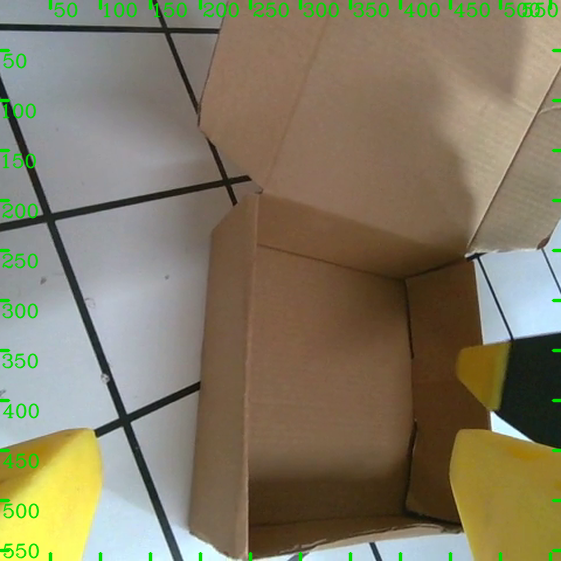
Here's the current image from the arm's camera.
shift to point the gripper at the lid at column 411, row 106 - Right by 6.2 centimeters; up by 5.1 centimeters.
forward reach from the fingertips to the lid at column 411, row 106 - 15.1 centimeters.
